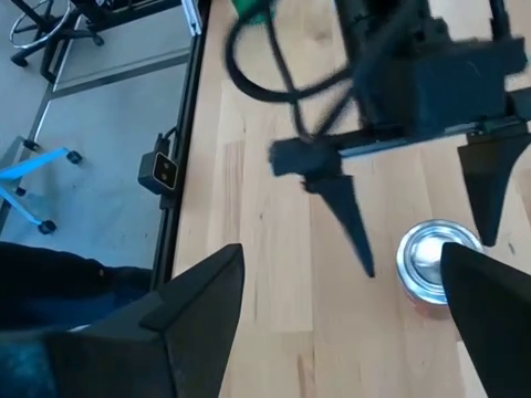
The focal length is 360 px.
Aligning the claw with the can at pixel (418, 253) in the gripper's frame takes 0.072 metres right and 0.076 metres down.
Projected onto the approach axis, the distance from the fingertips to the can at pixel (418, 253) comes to 0.144 metres.
